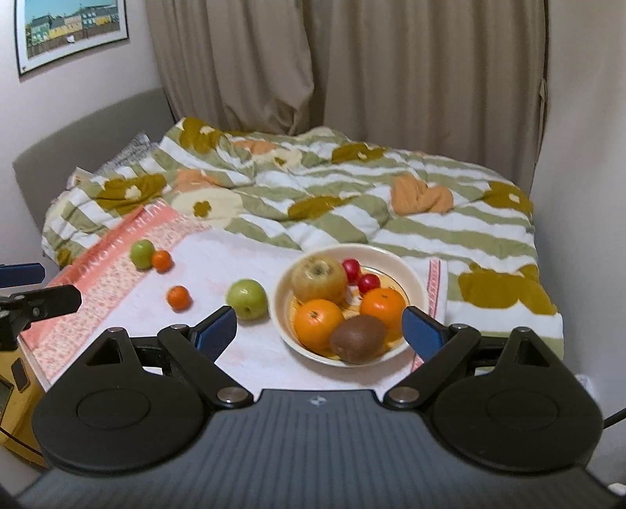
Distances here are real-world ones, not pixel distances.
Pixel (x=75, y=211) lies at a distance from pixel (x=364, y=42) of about 148.0 cm.
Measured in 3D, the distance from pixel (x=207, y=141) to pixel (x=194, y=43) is 76.4 cm.
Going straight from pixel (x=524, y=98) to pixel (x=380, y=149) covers 75.0 cm.
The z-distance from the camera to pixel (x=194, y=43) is 131.2 cm.
